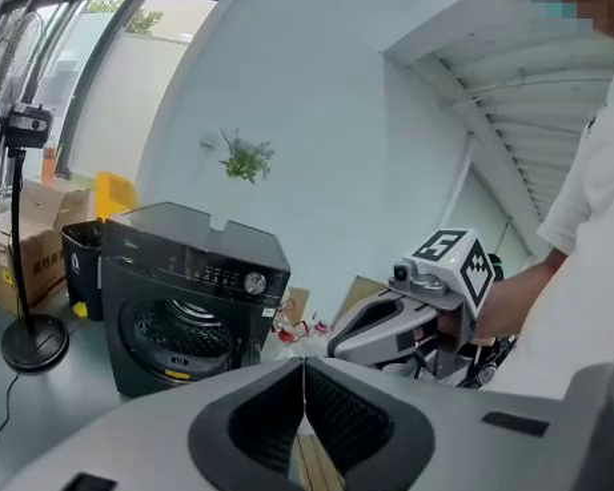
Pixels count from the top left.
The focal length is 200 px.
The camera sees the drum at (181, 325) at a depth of 841 mm.
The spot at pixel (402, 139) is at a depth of 1351 mm.
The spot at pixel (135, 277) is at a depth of 482 mm.
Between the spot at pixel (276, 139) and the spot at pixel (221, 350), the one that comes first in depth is the spot at pixel (221, 350).
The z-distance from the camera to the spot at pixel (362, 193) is 1388 mm.
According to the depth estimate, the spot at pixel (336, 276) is 1515 mm from the camera.
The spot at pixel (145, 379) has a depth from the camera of 583 mm.
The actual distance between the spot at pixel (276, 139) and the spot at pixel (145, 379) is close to 1413 mm.
